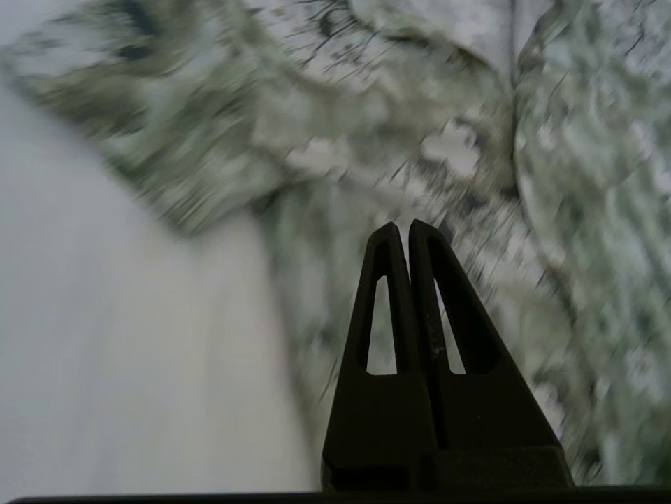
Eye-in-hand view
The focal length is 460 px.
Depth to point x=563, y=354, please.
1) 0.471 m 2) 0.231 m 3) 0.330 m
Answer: 3
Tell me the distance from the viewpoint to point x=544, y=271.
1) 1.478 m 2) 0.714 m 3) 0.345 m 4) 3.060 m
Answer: 3
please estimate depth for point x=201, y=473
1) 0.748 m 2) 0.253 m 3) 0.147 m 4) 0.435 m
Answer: 2
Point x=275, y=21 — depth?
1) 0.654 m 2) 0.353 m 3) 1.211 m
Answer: 2
